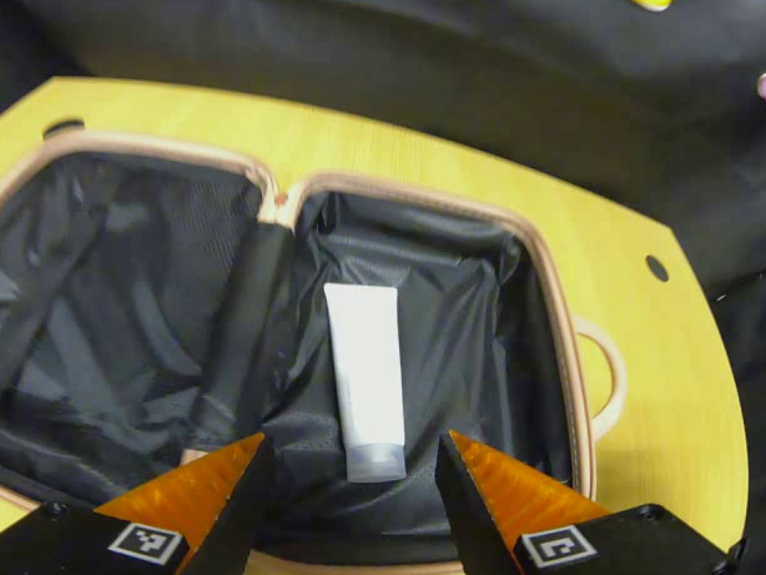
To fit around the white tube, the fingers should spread 44 mm.
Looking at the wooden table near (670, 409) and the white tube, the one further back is the wooden table.
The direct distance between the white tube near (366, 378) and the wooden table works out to 380 mm.
